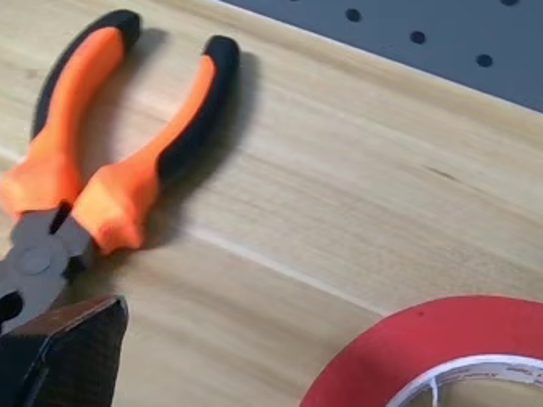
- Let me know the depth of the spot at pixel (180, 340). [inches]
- 6.4 inches
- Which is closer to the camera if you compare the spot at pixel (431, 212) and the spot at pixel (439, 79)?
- the spot at pixel (431, 212)
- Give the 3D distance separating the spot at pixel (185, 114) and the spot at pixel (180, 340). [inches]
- 2.9 inches
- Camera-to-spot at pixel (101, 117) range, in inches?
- 8.3 inches
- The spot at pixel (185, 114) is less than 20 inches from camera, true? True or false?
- true
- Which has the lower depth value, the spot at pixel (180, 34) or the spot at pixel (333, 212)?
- the spot at pixel (333, 212)
